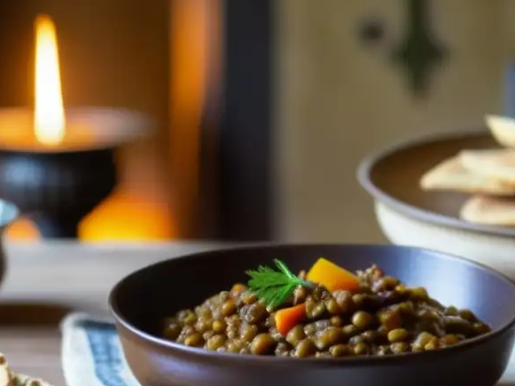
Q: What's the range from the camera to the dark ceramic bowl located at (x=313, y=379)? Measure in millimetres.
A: 705
